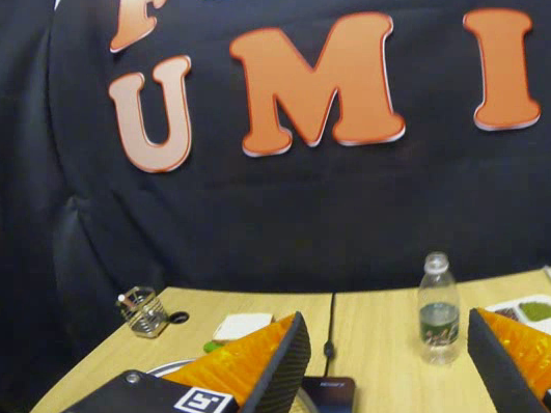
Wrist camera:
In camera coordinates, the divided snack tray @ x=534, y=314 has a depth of 42 cm.
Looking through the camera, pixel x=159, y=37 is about 74 cm away.
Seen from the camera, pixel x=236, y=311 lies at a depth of 75 cm.
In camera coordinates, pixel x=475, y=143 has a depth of 61 cm.
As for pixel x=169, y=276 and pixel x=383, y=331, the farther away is pixel x=169, y=276.
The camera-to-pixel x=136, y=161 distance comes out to 86 cm.
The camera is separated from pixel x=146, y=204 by 91 cm.
